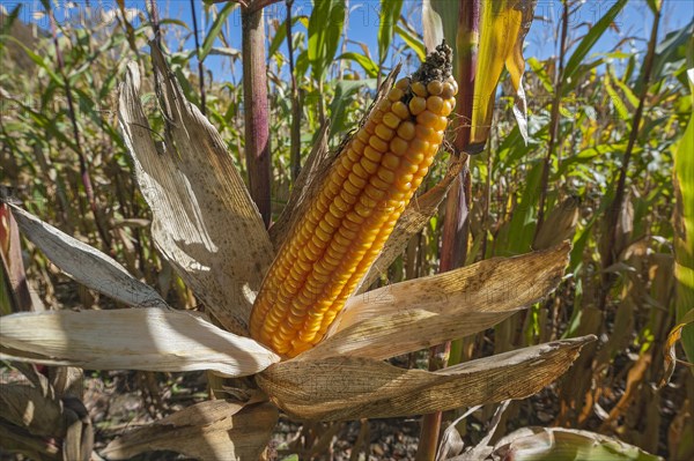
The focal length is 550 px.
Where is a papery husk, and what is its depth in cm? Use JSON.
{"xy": [411, 386], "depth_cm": 27.9}
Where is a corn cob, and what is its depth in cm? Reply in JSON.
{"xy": [354, 210], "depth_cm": 29.4}
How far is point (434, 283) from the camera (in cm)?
34.1
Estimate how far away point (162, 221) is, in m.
0.345
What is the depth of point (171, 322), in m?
0.290
